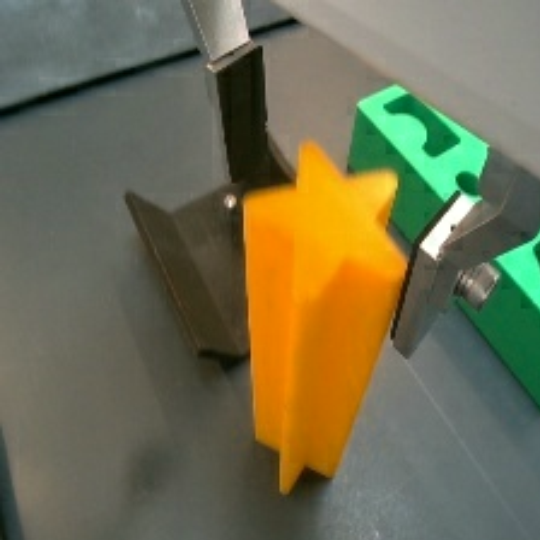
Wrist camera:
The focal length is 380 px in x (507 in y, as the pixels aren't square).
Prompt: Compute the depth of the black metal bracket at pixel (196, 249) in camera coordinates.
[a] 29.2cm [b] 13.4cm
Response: a

